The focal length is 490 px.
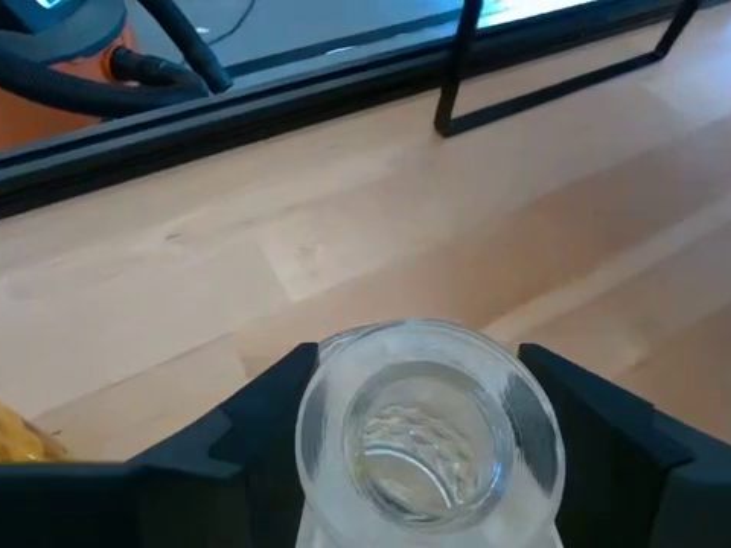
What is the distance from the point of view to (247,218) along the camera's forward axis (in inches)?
8.79

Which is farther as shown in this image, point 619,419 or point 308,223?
point 308,223

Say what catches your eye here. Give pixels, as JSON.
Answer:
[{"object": "small clear vase", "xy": [430, 442]}]

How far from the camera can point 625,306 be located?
21.7cm

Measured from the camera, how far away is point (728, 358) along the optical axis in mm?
208

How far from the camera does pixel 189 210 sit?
22.3cm

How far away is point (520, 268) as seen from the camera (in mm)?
223

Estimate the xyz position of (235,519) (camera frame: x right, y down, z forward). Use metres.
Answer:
(-0.014, 0.027, 0.053)

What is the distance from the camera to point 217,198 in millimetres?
228

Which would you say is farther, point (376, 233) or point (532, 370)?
point (376, 233)

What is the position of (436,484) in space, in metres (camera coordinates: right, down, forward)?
(0.012, 0.036, 0.084)

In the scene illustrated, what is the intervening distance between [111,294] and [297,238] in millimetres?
78

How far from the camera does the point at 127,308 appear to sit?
0.633 ft

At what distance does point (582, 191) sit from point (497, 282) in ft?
0.27

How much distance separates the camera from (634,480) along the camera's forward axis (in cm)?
6.3

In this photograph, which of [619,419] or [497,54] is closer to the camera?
[619,419]

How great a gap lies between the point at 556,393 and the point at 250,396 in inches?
2.00

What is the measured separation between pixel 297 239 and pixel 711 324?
18.9cm
